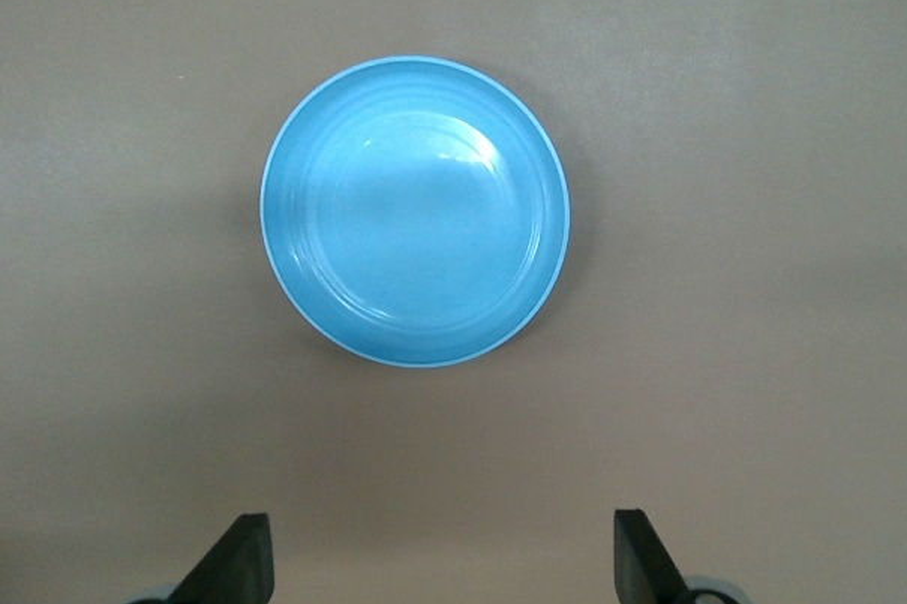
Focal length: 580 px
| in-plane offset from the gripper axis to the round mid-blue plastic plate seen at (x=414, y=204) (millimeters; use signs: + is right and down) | -32, -102 |
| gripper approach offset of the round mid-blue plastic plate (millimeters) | 234 |
